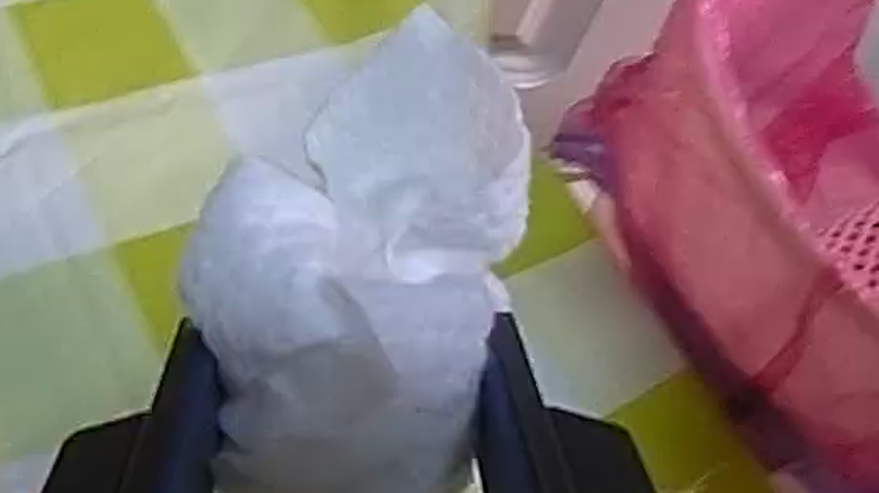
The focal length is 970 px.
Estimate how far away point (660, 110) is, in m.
0.336
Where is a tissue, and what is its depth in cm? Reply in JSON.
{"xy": [339, 299], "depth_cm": 10.8}
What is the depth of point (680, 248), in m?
0.315
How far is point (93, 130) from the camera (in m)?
0.319
